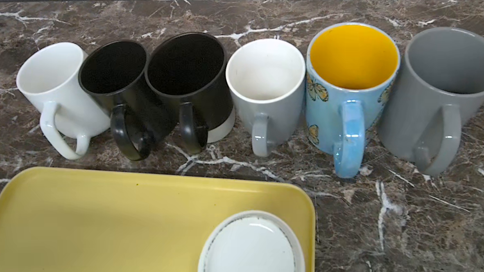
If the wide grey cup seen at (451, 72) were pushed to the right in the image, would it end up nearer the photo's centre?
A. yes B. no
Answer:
B
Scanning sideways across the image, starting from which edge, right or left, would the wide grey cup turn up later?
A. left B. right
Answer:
A
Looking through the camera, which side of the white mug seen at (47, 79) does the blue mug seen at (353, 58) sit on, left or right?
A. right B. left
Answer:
A
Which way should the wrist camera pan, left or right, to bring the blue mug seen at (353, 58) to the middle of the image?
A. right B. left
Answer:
A
